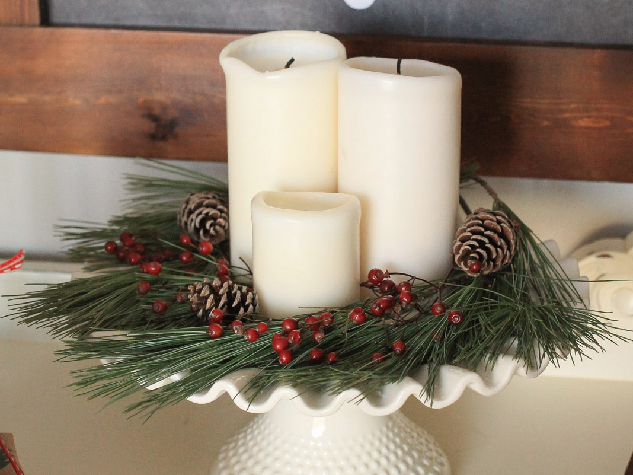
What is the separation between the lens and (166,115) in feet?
2.45

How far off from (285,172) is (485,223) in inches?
5.4

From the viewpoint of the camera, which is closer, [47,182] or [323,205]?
[323,205]

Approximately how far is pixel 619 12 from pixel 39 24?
0.52m

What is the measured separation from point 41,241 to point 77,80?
19 centimetres

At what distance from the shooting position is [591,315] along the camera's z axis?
49 centimetres

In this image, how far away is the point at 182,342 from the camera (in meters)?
0.47

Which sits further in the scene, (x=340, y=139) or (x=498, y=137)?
(x=498, y=137)

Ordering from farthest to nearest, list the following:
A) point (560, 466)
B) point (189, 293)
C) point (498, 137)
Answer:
point (498, 137) → point (560, 466) → point (189, 293)

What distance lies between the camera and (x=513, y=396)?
28.0 inches

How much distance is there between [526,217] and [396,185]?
0.29 m

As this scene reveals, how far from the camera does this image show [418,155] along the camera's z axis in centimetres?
50

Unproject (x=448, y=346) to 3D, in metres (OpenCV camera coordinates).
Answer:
(0.08, 0.06, 0.46)

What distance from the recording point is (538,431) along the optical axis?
65 centimetres

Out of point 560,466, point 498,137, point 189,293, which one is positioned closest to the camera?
point 189,293

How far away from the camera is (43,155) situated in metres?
0.81

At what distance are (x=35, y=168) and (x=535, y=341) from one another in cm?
56

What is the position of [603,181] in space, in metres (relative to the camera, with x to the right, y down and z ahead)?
(0.26, -0.05, 0.71)

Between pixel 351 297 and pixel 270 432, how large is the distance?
119mm

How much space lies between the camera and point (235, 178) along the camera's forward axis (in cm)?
54

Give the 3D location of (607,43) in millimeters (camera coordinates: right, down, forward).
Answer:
(252, -167, 680)

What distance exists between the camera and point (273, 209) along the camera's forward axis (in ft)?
1.54

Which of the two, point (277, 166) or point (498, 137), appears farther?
point (498, 137)
